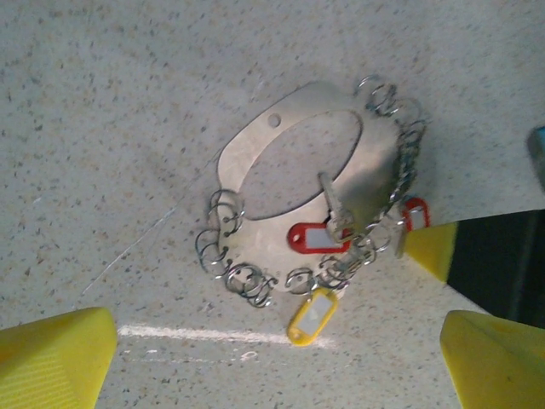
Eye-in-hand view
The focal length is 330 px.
How long is the yellow tag in actual size? 4.7 centimetres.
